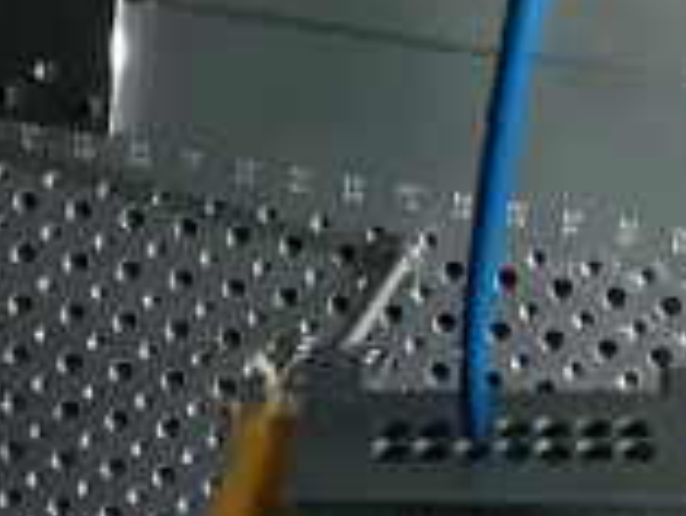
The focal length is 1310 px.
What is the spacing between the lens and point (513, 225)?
1.540ft

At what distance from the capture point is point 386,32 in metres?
0.46

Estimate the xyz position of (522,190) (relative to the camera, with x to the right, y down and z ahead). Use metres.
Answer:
(0.064, -0.024, 0.465)

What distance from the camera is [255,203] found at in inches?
19.15

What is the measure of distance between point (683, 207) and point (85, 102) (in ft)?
0.71

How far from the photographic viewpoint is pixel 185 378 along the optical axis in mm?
509

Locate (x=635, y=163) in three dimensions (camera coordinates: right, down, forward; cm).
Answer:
(10.3, -3.3, 45.4)

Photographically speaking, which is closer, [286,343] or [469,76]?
[469,76]

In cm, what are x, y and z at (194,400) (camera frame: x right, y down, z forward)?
(-5.6, 5.4, 51.1)

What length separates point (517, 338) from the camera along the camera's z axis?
0.48 meters

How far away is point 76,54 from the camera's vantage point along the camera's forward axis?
1.579ft

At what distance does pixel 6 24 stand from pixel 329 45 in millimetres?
115

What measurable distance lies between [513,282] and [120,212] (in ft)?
0.48

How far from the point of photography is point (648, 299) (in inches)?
18.33

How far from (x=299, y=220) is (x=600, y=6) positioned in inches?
5.24

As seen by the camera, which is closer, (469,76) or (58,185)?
(469,76)

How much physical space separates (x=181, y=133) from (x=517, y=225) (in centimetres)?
12.6

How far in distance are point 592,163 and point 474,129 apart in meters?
0.04

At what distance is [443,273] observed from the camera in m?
0.48

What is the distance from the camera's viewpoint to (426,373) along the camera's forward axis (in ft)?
1.61
